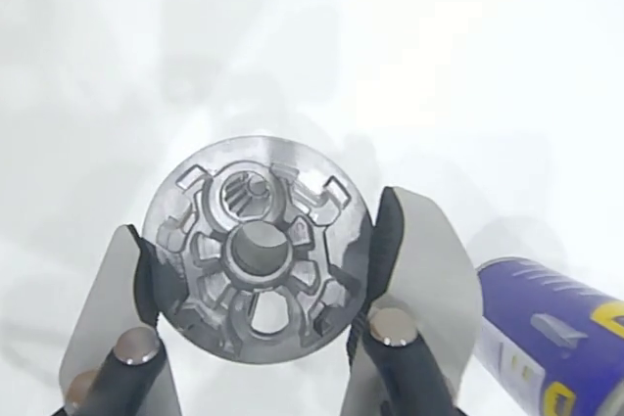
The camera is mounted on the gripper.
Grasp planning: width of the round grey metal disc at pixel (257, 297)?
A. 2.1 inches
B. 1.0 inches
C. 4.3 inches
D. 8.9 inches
A.
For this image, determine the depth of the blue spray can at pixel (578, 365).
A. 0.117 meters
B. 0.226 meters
A.
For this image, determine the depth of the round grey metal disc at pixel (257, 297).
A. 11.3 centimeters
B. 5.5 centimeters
A.
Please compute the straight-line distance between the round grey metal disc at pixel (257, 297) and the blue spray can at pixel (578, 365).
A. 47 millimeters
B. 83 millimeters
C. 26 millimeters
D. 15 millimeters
B.
